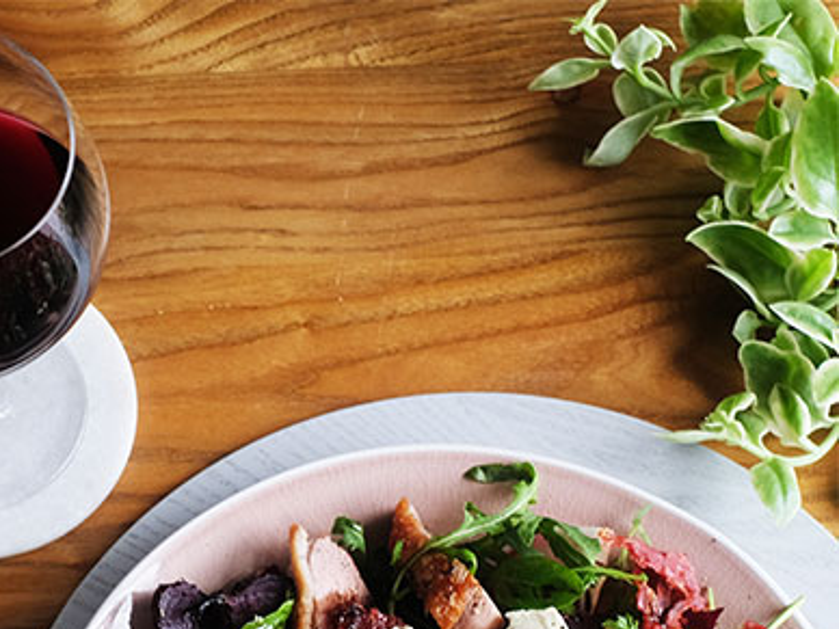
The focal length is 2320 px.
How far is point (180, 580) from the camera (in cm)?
73.5
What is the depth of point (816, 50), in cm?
78.3
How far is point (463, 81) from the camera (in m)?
0.814
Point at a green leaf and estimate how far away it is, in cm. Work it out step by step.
Position in the image: (716, 145)
Edges: (658, 126), (760, 165)
Apparent size = √((760 − 658)² + (165 − 126)²) = 109 px
True size ≈ 3.7 cm
Depth = focal length × true size / apparent size = 2320 × 3.7 / 109 = 78.8 cm
